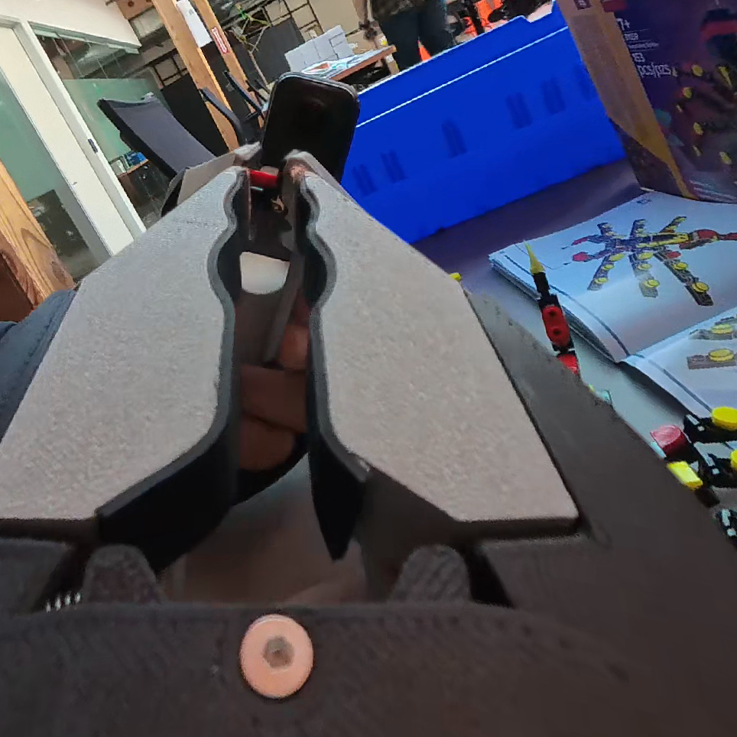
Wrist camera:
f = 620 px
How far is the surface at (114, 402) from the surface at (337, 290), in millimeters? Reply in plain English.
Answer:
The distance separating the surface at (114, 402) and the surface at (337, 290) is roughly 38mm.
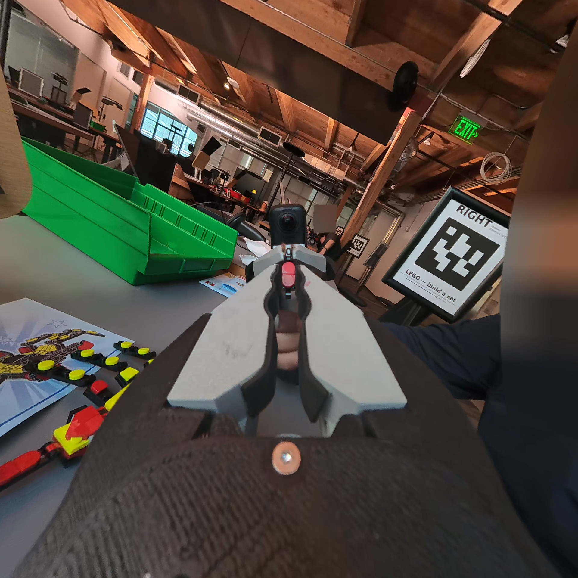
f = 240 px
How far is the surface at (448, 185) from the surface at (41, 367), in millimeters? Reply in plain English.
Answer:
The distance separating the surface at (448, 185) and the surface at (41, 367) is roughly 6327mm.
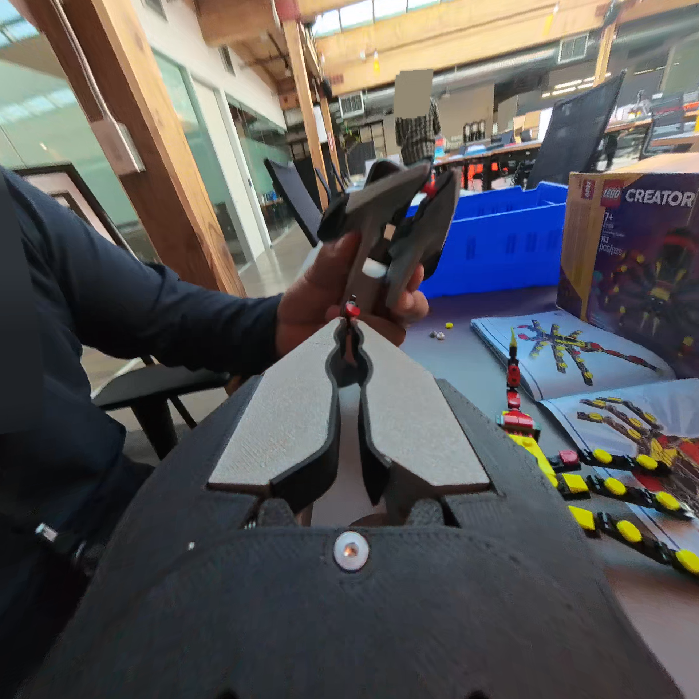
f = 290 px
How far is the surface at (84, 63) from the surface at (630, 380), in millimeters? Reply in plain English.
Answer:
The distance separating the surface at (84, 63) and the surface at (630, 380) is roughly 1230mm.
